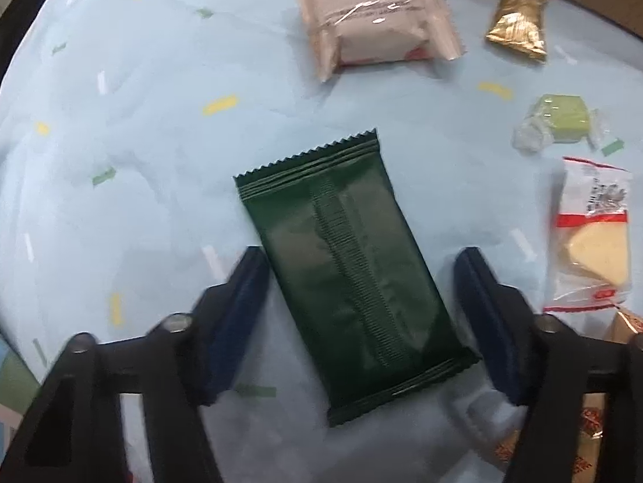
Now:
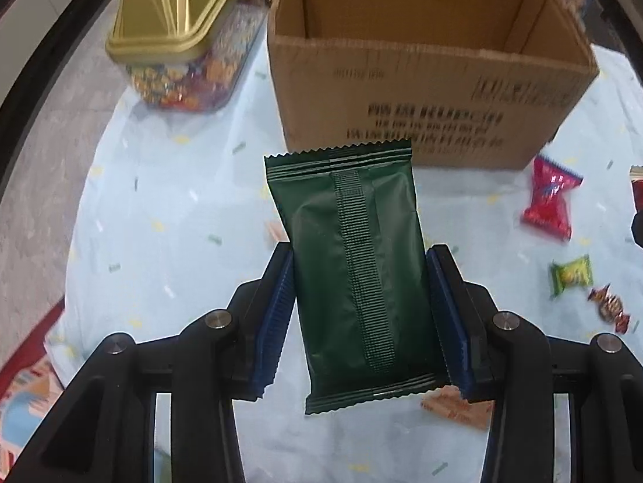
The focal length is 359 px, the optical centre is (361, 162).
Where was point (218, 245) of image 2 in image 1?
[207, 21]
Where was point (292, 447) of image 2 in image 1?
hidden
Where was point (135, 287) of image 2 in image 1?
[70, 75]
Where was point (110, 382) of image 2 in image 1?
on the gripper
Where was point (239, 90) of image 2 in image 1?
out of view
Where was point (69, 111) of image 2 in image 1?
out of view
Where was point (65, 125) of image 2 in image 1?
out of view
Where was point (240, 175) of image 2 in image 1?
out of view
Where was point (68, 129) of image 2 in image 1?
out of view
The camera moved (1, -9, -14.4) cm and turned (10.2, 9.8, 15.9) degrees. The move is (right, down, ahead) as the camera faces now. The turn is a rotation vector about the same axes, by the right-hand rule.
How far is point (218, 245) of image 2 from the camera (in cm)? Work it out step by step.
In image 1: (207, 21)
Lens distortion: too large to triangulate
Depth by eye ≈ 29.5 cm
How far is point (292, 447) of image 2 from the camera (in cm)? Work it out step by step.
In image 1: hidden, so can't triangulate
Depth by eye ≈ 21.4 cm
